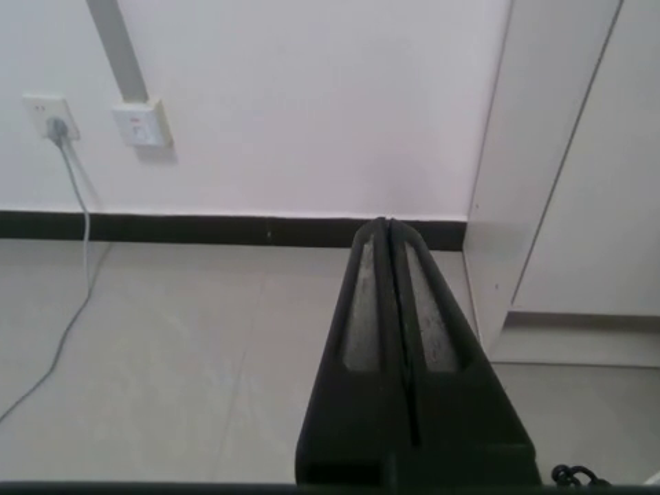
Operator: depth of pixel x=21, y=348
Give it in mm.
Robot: 642 millimeters
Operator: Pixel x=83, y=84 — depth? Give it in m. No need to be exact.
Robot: 0.62 meters
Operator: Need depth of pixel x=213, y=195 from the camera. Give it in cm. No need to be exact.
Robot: 72 centimeters
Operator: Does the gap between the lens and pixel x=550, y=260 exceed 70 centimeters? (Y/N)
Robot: N
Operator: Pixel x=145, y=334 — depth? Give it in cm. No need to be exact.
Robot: 65 centimeters
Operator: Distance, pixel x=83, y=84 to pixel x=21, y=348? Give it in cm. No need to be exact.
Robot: 38 centimeters
